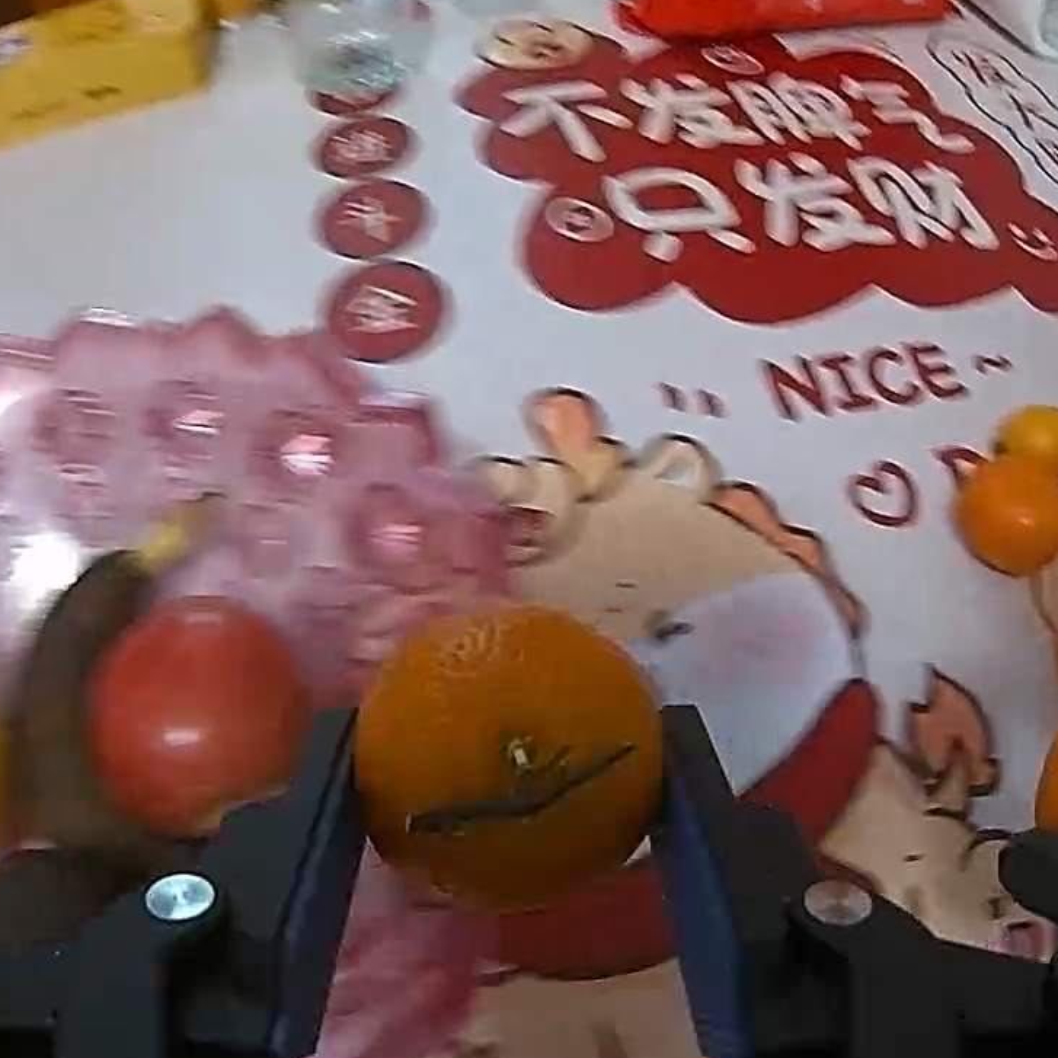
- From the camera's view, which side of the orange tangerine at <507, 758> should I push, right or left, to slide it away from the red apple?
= left
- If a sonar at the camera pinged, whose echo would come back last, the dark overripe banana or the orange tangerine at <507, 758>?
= the dark overripe banana
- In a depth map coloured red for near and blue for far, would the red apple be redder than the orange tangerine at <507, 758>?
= no
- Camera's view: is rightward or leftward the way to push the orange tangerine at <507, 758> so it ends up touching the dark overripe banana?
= leftward
